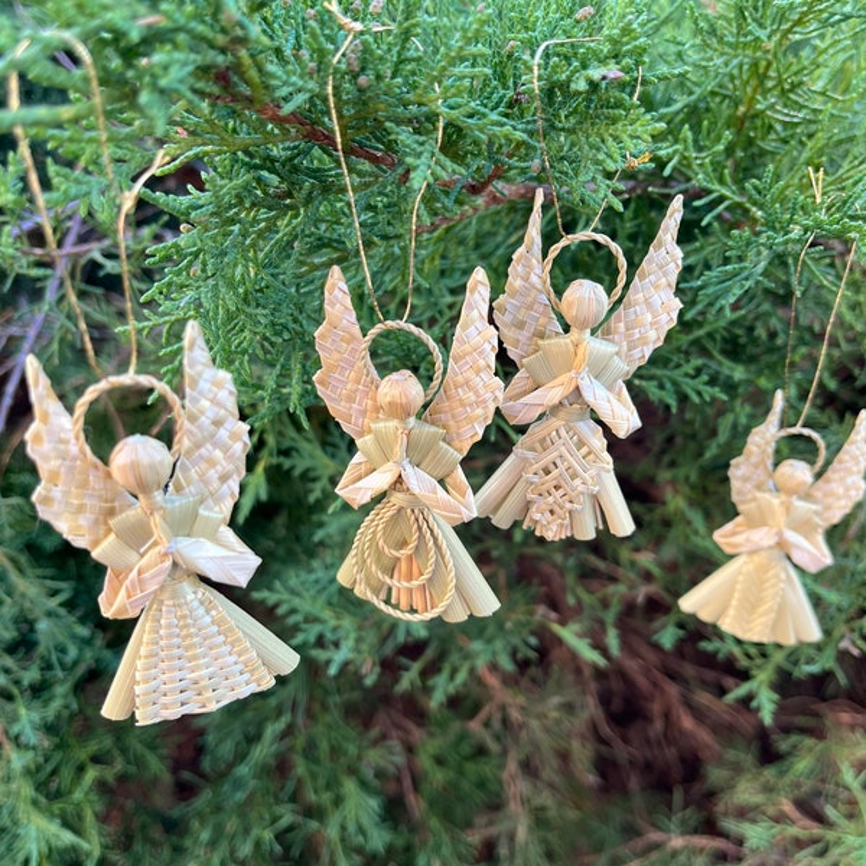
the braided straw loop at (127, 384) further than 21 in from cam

no

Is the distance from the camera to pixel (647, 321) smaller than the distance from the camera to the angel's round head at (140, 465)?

no

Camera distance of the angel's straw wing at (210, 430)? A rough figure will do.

11 in

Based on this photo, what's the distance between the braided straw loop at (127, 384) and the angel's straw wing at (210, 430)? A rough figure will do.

1 in

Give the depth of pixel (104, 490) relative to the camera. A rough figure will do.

11 in

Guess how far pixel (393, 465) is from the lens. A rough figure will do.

12 in

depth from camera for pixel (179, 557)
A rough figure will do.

11 in

